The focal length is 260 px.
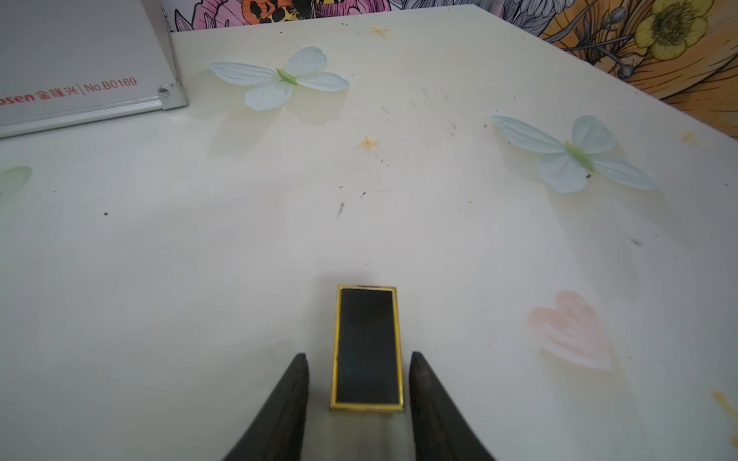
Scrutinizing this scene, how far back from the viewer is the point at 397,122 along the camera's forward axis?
8.04 inches

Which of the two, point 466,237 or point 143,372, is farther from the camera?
point 466,237

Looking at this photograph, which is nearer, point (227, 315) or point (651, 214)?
point (227, 315)

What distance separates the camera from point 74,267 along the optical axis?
11.6 cm

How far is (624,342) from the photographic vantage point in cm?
12.0

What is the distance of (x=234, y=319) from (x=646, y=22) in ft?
1.66

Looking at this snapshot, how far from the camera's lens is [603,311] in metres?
0.13

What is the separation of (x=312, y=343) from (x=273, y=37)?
29.1 cm

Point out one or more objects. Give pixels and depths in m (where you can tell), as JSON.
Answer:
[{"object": "table", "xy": [200, 239], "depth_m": 0.130}, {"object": "black cap", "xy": [368, 347]}]

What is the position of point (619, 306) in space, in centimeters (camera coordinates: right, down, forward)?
(13.0, 4.0, 13.0)

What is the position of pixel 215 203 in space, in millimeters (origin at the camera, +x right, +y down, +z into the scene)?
(-81, -10, 144)

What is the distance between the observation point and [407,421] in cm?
9.5

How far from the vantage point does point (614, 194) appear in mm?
178

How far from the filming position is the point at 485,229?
5.93 inches

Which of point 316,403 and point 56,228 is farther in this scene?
point 56,228

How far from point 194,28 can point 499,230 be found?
368 millimetres

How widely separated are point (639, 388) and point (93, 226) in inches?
10.20

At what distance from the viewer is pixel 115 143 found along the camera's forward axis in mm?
162
